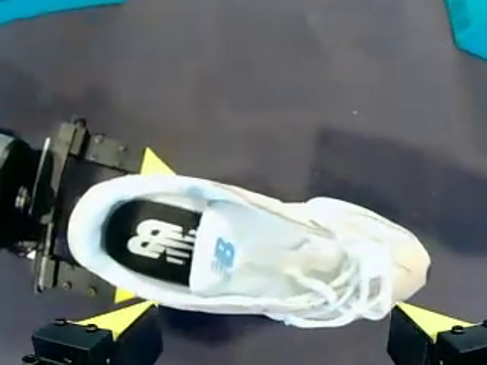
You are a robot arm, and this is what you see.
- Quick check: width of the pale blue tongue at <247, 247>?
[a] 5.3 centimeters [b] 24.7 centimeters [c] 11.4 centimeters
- a
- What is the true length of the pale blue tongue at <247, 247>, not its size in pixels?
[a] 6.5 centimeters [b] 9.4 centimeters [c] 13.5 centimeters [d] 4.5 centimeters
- b
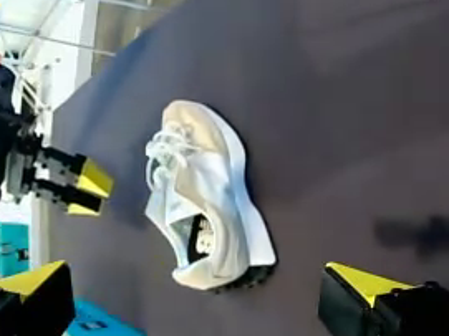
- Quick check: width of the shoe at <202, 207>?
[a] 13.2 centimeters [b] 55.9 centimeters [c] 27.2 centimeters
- a
